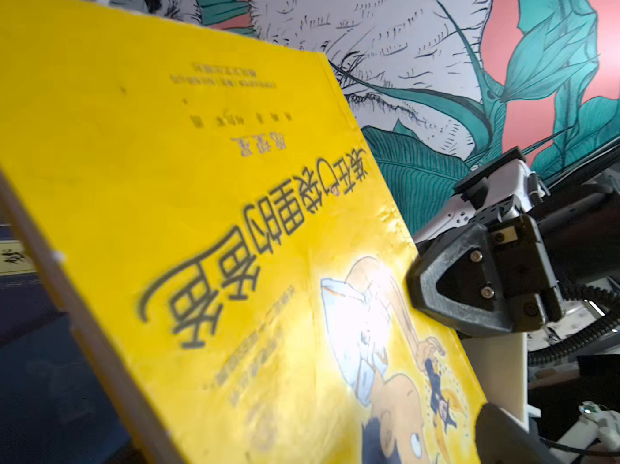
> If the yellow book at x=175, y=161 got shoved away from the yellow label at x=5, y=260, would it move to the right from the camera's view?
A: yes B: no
A
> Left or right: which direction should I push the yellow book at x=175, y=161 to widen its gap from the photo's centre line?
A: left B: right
A
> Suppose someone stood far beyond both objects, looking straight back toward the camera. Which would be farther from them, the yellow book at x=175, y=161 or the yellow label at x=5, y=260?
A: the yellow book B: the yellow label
A
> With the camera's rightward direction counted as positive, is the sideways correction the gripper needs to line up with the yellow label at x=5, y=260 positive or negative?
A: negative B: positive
A
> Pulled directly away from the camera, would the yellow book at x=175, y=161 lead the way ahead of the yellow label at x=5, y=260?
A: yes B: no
B
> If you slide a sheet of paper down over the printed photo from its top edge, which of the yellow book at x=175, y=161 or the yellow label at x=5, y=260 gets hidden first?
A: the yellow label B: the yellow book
B
